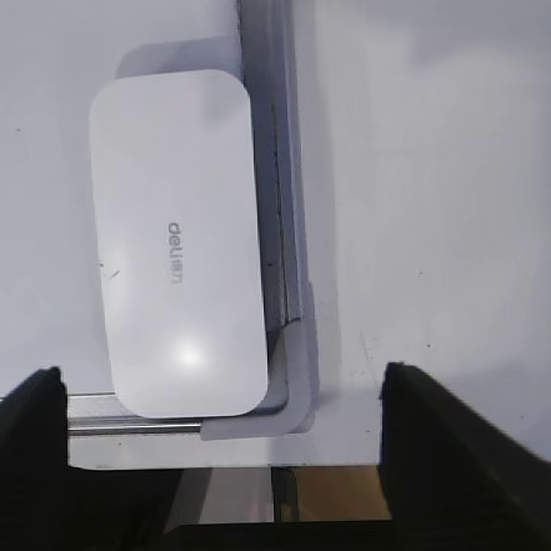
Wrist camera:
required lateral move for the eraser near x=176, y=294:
Left
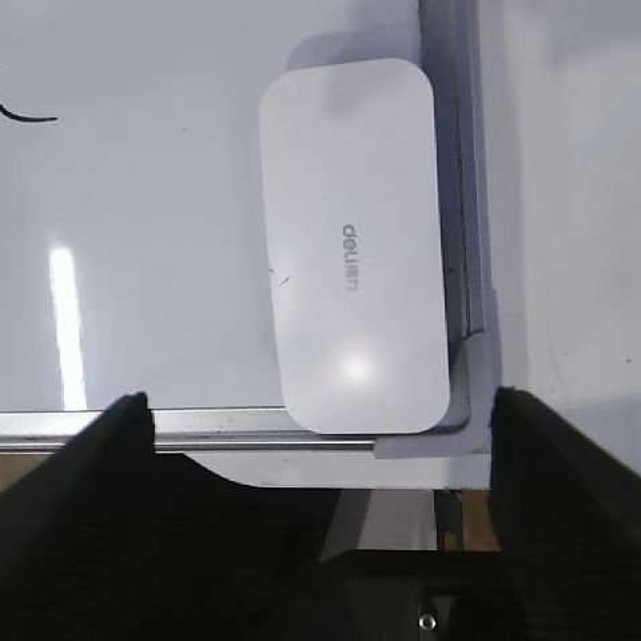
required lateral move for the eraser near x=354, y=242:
Right
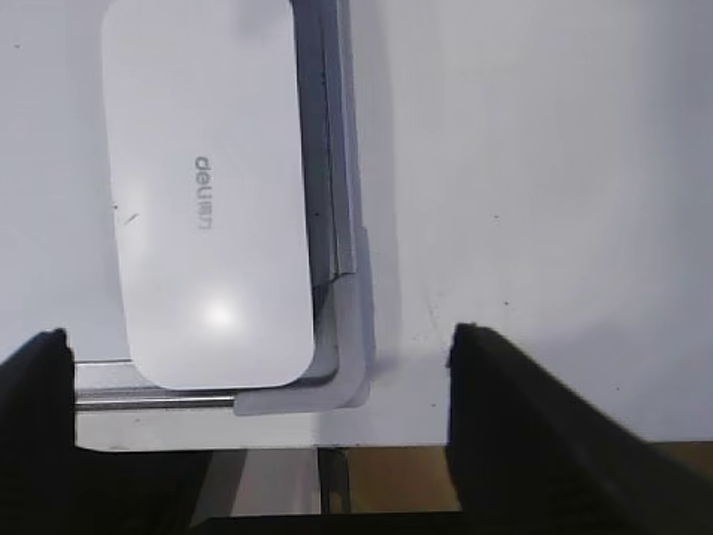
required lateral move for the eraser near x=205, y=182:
Left
